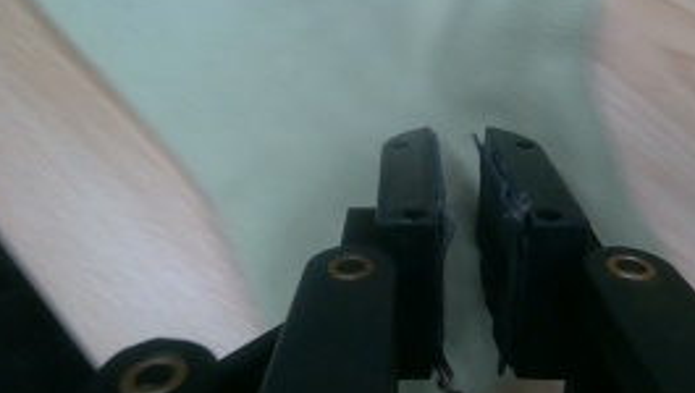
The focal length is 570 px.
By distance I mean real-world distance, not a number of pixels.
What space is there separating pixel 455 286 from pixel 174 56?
0.086 m

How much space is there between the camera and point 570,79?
4.15 inches

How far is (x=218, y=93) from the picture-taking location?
129 millimetres

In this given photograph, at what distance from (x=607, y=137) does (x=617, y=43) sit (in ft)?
0.087

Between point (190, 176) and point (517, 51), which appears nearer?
point (517, 51)

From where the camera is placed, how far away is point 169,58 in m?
0.133

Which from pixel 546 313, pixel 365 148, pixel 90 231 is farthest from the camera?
pixel 90 231

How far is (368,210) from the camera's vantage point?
0.086m

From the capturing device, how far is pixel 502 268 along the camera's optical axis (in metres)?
0.079

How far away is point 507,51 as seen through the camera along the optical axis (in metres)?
0.100

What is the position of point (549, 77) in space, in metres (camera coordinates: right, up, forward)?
(0.037, 0.022, 0.099)

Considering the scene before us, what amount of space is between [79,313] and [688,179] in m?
0.124

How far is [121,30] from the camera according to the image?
0.138 metres

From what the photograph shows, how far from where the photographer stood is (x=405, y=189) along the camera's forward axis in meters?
0.082

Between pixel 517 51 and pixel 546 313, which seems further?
pixel 517 51

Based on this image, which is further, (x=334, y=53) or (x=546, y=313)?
(x=334, y=53)

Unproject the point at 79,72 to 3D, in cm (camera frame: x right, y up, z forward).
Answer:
(-6.3, 3.0, 14.0)

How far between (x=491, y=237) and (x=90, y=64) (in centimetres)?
10.6

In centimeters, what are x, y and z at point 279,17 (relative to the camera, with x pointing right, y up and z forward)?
(-1.6, 4.2, 13.3)

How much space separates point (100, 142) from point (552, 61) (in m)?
0.099

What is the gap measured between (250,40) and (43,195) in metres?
0.056

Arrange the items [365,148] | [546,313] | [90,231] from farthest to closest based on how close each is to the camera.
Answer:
[90,231], [365,148], [546,313]

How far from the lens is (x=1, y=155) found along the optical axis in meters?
0.136
